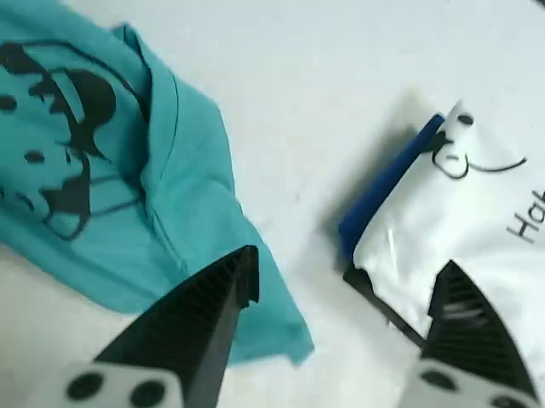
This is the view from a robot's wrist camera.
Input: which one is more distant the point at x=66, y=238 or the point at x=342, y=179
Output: point at x=342, y=179
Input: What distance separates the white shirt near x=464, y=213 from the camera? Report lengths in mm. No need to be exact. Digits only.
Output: 254
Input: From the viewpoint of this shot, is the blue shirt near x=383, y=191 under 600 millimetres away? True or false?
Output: true
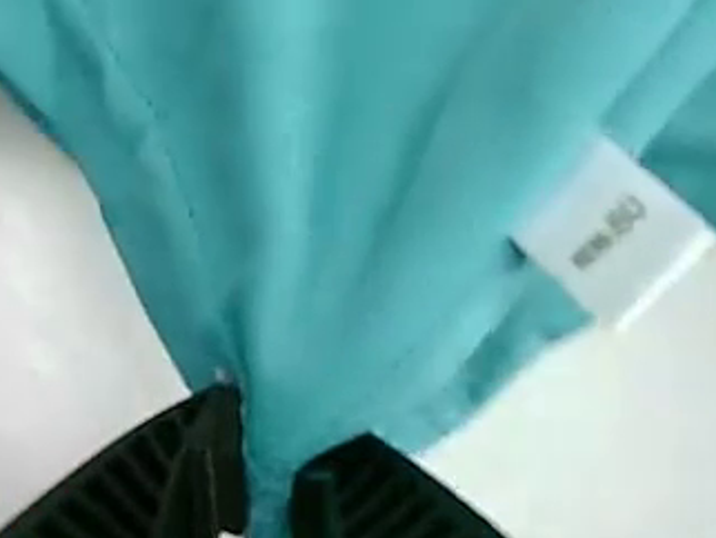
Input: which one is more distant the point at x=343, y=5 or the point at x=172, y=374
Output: point at x=172, y=374
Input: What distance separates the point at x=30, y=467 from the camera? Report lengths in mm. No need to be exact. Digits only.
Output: 223
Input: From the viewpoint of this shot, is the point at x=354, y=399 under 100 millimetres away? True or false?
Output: false
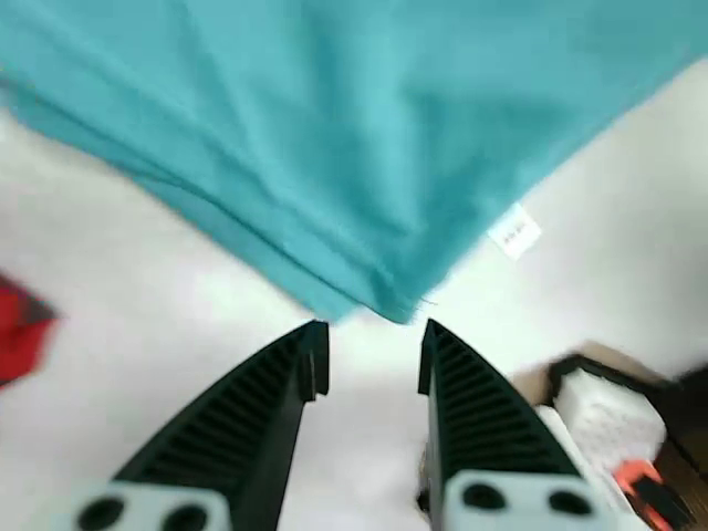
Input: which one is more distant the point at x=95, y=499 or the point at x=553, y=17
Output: point at x=553, y=17
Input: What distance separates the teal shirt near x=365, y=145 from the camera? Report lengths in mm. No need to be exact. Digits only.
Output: 161
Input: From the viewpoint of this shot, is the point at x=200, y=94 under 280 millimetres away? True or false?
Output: true
